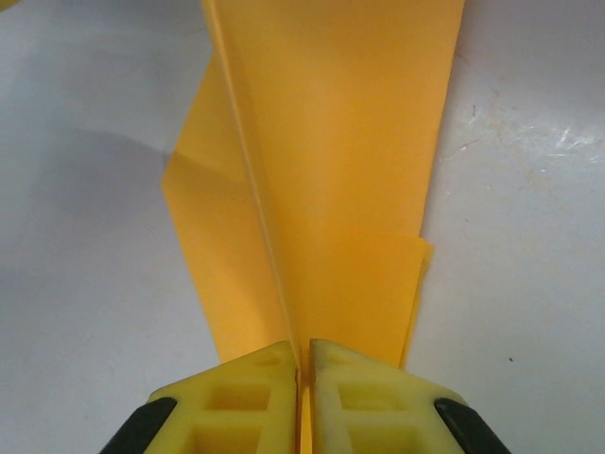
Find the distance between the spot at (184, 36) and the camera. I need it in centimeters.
16.3 centimeters
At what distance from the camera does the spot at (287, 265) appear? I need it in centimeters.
10.6 centimeters
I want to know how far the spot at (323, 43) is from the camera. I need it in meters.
0.122 meters
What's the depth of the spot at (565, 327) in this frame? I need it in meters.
0.076 meters
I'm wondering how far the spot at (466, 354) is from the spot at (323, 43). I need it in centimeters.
10.2 centimeters
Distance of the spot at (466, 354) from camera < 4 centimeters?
No
